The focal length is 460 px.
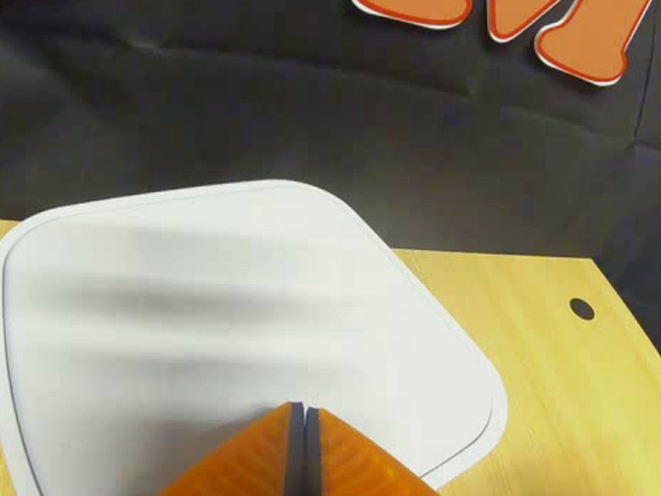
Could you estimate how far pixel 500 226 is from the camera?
2.363ft

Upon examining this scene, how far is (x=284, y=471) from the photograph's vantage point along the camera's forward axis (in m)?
0.103

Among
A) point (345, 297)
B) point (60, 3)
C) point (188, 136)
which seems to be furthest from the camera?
point (188, 136)

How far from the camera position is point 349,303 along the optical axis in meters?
0.232

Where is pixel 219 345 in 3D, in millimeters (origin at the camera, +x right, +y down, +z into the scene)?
(-49, 49, 192)

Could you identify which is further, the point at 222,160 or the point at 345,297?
the point at 222,160

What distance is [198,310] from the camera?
0.204 meters

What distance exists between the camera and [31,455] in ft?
0.408

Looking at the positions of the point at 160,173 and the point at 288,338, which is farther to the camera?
the point at 160,173

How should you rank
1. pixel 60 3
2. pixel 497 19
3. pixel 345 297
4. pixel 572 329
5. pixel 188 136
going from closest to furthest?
1. pixel 345 297
2. pixel 60 3
3. pixel 497 19
4. pixel 188 136
5. pixel 572 329

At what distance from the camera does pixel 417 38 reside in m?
0.397

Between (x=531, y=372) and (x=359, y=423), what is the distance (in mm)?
535

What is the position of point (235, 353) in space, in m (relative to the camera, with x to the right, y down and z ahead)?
(-0.041, 0.053, 0.190)

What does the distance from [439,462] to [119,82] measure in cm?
45.2

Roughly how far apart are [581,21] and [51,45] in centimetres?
55.6

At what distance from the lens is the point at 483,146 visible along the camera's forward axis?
545 mm

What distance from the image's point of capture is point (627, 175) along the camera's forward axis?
2.099 ft

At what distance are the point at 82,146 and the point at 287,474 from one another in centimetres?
49.5

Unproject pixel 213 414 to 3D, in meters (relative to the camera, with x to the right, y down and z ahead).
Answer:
(-0.045, 0.076, 0.165)

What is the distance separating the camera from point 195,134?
1.544 ft

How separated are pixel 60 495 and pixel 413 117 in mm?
496

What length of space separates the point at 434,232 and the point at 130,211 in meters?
0.541

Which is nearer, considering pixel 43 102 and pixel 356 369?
pixel 356 369
